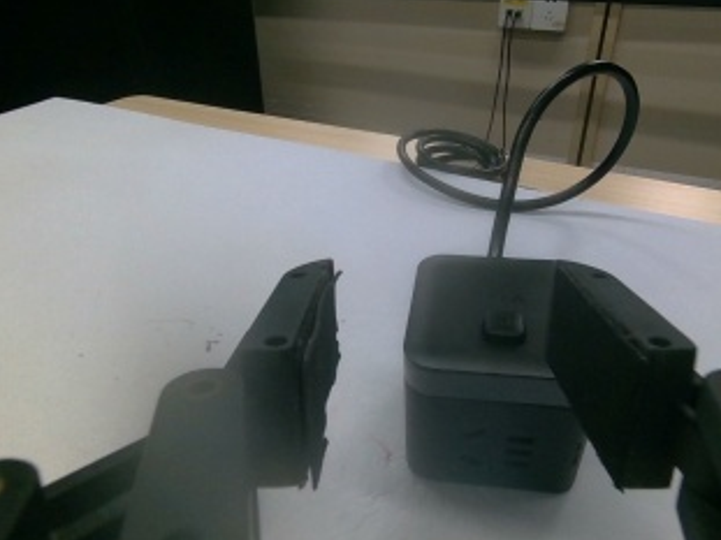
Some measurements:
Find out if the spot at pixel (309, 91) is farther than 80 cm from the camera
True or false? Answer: true
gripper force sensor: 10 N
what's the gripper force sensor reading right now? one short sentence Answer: the gripper force sensor reads 10 N.
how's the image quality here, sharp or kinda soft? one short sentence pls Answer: it's a bit soft and grainy, with muted colours.
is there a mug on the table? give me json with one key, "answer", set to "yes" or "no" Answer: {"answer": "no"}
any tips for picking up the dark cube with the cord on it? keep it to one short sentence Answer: grip it by its sides and leave some slack so you don't yank the cord.
